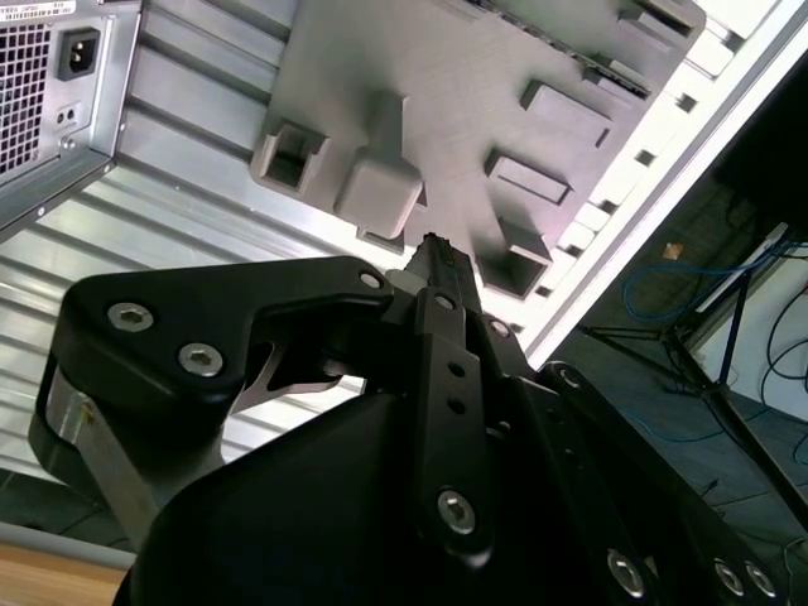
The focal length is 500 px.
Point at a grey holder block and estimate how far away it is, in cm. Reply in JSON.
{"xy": [287, 160], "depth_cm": 31.5}
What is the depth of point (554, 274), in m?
0.386
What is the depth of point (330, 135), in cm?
32.0
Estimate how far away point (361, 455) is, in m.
0.077
